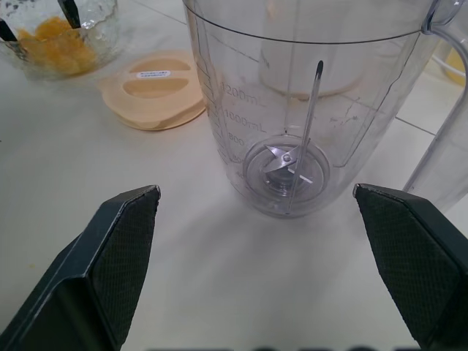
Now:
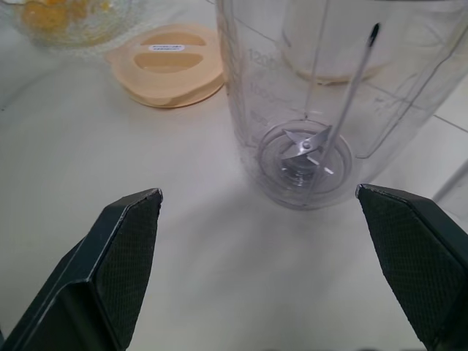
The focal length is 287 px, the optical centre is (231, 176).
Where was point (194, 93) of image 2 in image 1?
[181, 115]
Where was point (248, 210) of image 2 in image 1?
[237, 222]
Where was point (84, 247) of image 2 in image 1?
on the gripper
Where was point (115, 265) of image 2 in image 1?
on the gripper
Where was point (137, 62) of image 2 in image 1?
[126, 89]
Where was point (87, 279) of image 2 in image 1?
on the gripper
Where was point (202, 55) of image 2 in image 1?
[187, 79]
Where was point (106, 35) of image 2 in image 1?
[96, 65]
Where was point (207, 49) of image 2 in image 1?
[191, 73]
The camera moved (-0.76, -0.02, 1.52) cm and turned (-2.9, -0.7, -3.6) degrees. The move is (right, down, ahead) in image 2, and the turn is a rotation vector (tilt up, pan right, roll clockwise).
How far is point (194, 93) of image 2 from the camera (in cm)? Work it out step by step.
In image 1: (181, 115)
Lens distortion: small
With the camera's turn undone = (181, 115) rotated by (2.9, 0.7, 3.6) degrees = (188, 97)
Disparity in x = 188 - 194 = -6 px, too small to triangulate
Depth ≈ 28.4 cm
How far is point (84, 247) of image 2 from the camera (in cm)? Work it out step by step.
In image 1: it moves with the camera, so can't triangulate
Depth ≈ 6.2 cm
